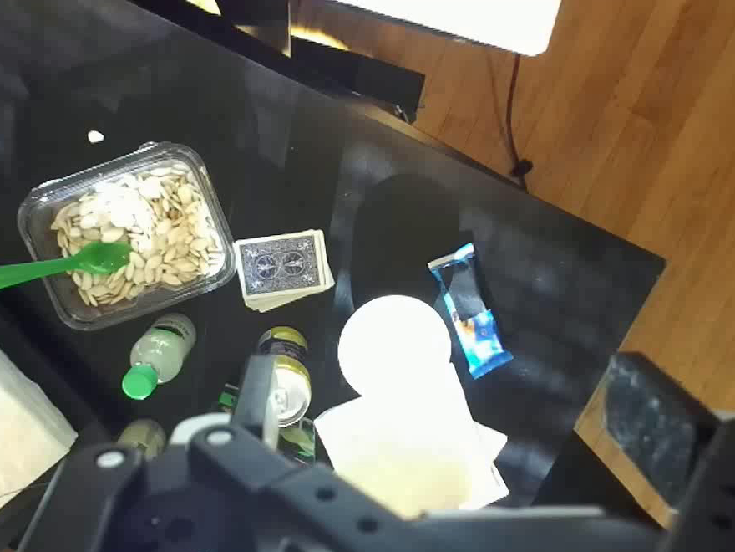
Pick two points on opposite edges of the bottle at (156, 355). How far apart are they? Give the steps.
Actual size ≈ 4.7 cm
Endpoints: (138, 339), (176, 374)
Size in pixels = √((176 - 138)² + (374 - 339)²) = 52 px
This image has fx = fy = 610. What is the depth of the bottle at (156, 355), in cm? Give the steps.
Distance from the camera = focal length × actual size / size in pixels = 610 × 4.7 / 52 = 55.1 cm
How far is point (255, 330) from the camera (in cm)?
68.0
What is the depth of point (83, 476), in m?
0.103
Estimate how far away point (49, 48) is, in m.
0.603
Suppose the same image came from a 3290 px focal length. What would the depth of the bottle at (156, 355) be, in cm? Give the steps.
Distance from the camera = focal length × actual size / size in pixels = 3290 × 4.7 / 52 = 297.4 cm
